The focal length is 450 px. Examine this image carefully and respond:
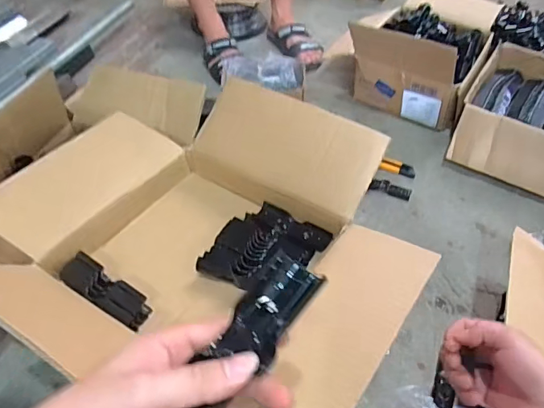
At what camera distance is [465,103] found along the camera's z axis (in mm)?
1027

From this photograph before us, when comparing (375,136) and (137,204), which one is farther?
(137,204)

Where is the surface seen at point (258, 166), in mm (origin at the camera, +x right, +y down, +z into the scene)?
(-16, -60, 734)

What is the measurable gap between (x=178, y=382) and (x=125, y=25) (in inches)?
58.88

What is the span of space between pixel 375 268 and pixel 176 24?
1.332 metres

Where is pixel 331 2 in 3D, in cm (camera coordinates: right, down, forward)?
(22.6, -73.5, 163.4)

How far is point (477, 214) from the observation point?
3.103 feet

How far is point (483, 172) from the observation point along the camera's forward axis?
0.996m

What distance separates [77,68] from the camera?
4.413 ft

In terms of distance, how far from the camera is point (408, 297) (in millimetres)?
507

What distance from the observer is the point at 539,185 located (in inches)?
37.74

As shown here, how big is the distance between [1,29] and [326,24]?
96.3cm

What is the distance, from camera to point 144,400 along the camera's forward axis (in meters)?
0.247

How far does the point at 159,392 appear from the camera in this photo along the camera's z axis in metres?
0.251

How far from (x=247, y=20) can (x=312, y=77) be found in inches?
13.26

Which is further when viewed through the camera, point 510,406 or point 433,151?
point 433,151

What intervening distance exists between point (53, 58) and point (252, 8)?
591 mm

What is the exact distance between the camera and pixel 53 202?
0.681m

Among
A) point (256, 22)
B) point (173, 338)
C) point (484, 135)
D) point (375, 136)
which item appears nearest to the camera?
point (173, 338)

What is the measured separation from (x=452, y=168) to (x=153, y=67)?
97.7cm

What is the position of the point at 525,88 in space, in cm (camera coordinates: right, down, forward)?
(70.1, -32.1, 114.4)

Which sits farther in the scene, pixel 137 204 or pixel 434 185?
pixel 434 185

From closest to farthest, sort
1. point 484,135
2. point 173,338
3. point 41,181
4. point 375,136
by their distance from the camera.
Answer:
point 173,338 → point 375,136 → point 41,181 → point 484,135
